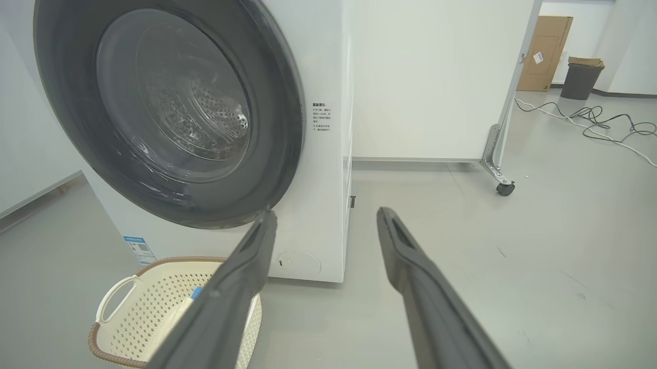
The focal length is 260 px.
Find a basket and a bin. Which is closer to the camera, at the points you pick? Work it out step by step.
Basket: pixel (165, 282), depth ~ 57.6 cm
Bin: pixel (585, 68), depth ~ 208.5 cm
Compare the depths: 57.6 < 208.5
Closer to the camera: basket
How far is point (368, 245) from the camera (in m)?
0.768
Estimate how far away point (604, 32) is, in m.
2.320
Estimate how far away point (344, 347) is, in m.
0.522
